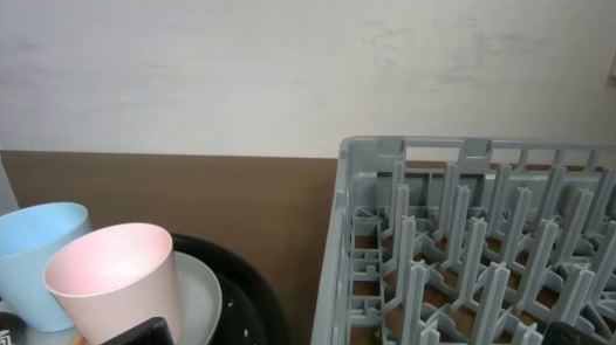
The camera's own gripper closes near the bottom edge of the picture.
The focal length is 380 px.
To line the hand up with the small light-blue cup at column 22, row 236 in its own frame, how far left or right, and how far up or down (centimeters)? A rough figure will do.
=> left 27 cm / down 8 cm
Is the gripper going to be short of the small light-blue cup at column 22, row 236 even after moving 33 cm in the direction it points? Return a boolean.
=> false
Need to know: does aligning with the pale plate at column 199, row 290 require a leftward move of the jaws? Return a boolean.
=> true
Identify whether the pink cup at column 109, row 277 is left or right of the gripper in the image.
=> left
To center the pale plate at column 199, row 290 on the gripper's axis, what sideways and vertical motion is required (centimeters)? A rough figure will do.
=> left 14 cm / down 14 cm
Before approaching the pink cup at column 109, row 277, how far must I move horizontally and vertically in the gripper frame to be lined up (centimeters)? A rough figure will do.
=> left 18 cm / down 10 cm
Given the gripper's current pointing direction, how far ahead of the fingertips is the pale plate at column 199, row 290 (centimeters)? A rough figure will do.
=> approx. 20 cm
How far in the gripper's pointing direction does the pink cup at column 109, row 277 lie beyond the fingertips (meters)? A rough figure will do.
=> approx. 0.16 m
